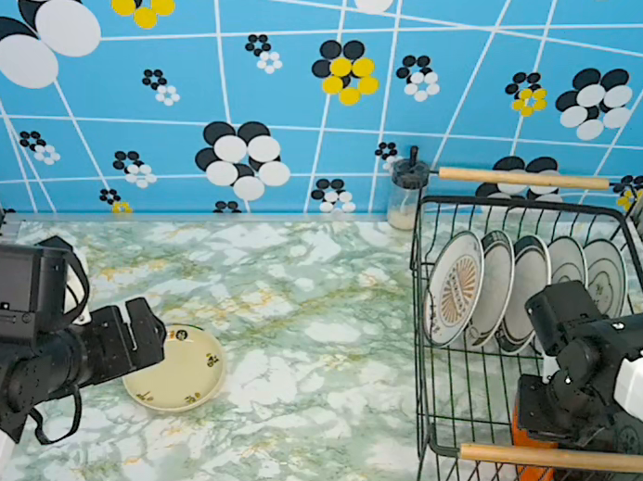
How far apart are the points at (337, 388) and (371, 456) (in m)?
0.115
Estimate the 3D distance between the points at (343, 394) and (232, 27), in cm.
55.9
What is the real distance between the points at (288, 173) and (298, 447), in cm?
49.1
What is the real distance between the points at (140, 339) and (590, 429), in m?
0.497
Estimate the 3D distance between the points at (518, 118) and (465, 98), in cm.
10.0
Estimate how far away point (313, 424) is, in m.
0.975
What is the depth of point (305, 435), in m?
0.961
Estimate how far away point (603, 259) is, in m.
1.003
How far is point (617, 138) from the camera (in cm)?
113.9
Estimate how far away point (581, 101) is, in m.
1.088
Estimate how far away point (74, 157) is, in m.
1.174
